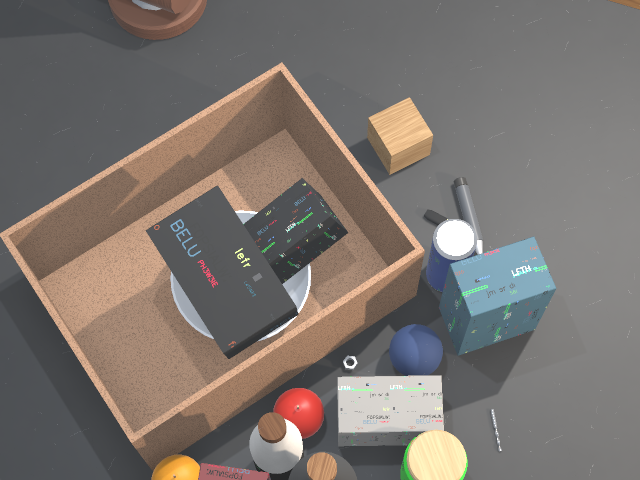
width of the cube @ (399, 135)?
About 0.08 m.
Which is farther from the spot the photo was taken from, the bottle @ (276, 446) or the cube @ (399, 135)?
The cube.
